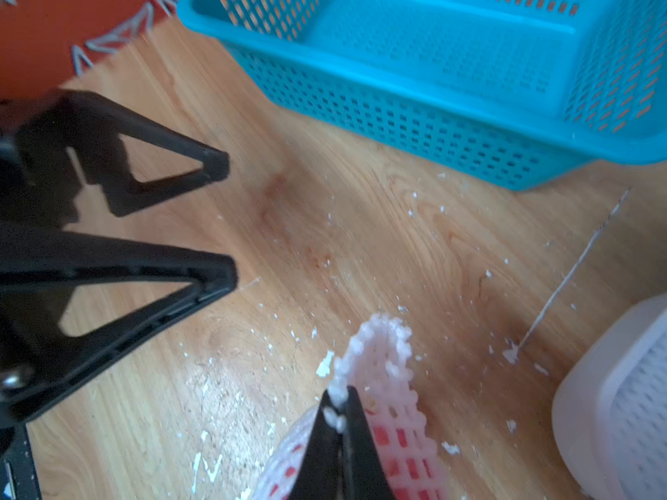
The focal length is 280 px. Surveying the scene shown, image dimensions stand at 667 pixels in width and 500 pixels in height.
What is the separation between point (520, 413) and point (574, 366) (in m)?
0.052

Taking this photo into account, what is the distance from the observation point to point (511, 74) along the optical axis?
0.924 feet

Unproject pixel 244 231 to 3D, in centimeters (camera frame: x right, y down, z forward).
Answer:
(-8.6, -1.8, 27.4)

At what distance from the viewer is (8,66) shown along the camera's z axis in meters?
0.380

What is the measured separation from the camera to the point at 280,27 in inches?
12.20

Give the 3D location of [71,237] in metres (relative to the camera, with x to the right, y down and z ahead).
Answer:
(-0.081, -0.004, 0.089)

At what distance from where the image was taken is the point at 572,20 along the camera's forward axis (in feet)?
0.934

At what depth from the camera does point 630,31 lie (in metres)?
0.209

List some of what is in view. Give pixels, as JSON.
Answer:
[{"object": "foam net", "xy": [382, 359]}, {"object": "apple", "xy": [400, 438]}]

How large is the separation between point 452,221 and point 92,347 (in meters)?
0.246

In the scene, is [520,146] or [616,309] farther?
[616,309]

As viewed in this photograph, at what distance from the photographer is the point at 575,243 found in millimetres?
224

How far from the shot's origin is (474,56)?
29.7 cm

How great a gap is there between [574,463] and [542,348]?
65 millimetres

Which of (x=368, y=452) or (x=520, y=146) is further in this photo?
(x=520, y=146)

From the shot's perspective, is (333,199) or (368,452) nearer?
(368,452)

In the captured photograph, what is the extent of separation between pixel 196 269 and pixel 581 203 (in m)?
0.296

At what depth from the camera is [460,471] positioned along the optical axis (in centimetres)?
19.1
